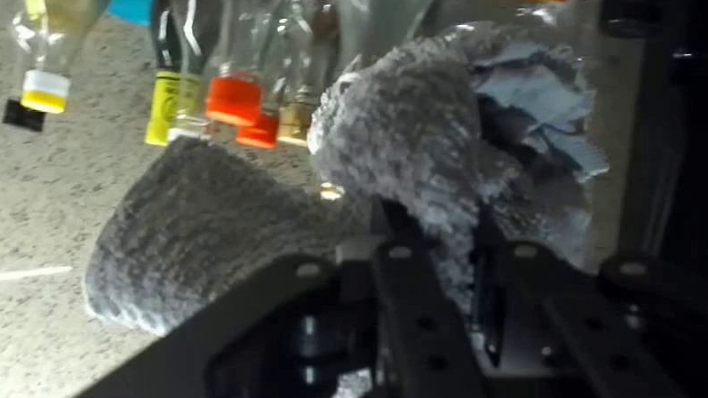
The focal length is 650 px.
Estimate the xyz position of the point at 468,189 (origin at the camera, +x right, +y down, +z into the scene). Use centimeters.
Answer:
(2.5, -0.2, 14.7)

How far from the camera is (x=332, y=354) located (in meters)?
0.124

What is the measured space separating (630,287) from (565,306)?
2.1 centimetres

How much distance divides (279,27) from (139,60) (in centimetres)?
35.7

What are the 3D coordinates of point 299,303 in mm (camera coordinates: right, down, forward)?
(-9, 18, 112)

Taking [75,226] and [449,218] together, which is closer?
[449,218]

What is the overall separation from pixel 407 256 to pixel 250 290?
0.031 meters

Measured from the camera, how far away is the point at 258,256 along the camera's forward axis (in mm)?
163

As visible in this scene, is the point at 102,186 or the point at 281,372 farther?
the point at 102,186

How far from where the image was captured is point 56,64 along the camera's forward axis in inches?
15.62

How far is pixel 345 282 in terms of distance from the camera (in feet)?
0.413

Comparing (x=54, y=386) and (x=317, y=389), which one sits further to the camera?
(x=54, y=386)

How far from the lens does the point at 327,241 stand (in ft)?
0.539

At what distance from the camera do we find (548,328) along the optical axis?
0.340 ft

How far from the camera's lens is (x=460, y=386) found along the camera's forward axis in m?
0.086

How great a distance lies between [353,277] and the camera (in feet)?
0.419

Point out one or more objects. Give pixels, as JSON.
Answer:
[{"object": "towel", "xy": [410, 131]}]

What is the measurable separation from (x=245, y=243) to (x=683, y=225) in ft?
1.498
